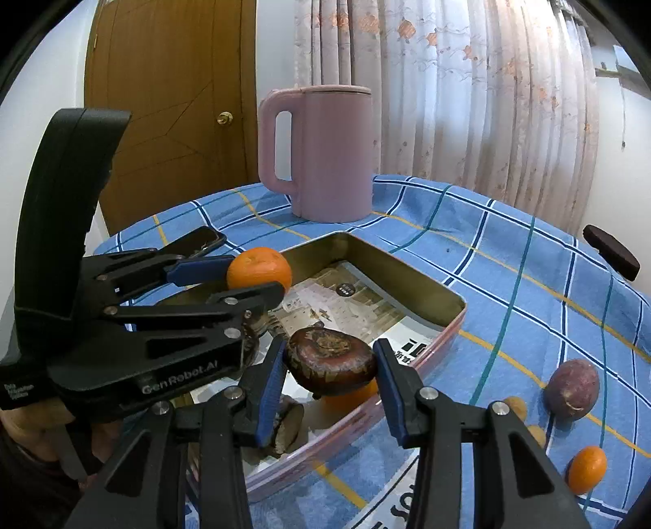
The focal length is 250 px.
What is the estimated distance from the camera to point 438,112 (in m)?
0.865

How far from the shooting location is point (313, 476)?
0.111m

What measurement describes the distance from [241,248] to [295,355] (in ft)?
0.787

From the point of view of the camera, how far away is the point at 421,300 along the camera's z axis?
0.201m

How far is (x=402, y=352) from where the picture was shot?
0.592 feet

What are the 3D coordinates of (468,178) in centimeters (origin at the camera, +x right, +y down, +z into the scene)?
(71.7, -52.2, 105.5)

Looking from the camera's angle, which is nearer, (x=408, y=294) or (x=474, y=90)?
(x=408, y=294)

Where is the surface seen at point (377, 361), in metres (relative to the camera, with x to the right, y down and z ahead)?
(0.022, 0.036, 0.105)

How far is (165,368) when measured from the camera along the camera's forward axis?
2.60 inches

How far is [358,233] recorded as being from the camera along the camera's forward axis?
34.0 centimetres

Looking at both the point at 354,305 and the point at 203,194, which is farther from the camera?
the point at 203,194

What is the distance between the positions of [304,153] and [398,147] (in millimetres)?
753

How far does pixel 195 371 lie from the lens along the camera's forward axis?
3.03 inches

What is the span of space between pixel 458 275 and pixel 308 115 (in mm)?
291

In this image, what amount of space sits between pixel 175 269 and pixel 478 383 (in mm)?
231

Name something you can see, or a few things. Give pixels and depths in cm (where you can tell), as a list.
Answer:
- flattish brown fruit [328, 361]: 10.1 cm
- purple fruit [571, 389]
- small orange [586, 468]

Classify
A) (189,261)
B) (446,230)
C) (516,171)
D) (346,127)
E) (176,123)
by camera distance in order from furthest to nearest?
(516,171), (176,123), (446,230), (346,127), (189,261)

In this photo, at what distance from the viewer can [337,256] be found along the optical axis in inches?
10.52
